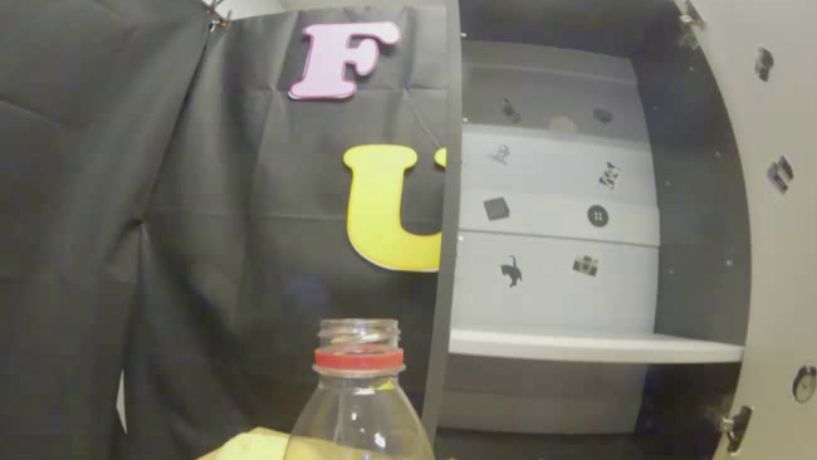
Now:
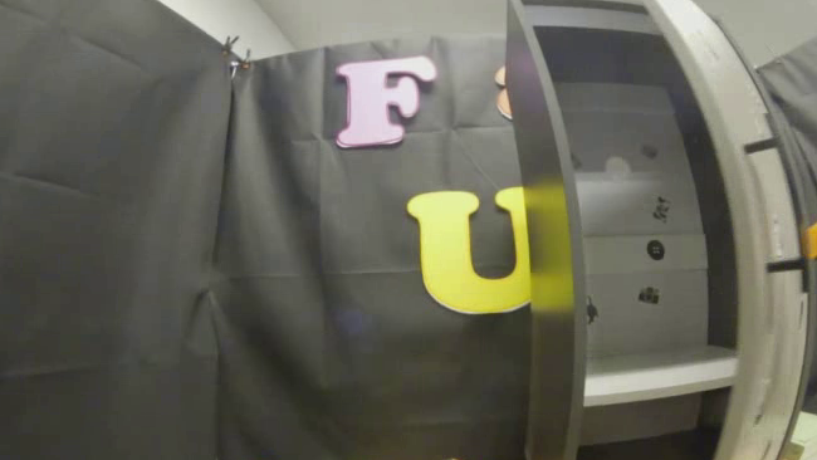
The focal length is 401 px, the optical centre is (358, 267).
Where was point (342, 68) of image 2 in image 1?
[309, 28]
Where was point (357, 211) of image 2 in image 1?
[295, 158]
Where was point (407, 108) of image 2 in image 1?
[363, 67]
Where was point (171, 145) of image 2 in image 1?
[132, 84]
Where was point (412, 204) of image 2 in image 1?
[349, 154]
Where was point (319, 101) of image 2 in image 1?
[281, 56]
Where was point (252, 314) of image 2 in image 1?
[178, 251]
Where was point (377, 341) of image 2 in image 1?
[291, 287]
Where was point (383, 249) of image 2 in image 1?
[313, 196]
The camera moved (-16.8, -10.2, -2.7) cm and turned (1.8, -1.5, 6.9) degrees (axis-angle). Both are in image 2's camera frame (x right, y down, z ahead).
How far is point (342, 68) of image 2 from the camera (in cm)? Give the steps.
Match in image 1: (309, 28)
Lens distortion: too large to triangulate
Depth ≈ 112.7 cm
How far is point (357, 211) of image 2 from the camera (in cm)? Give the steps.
Match in image 1: (295, 158)
Lens distortion: too large to triangulate
Depth ≈ 101.2 cm
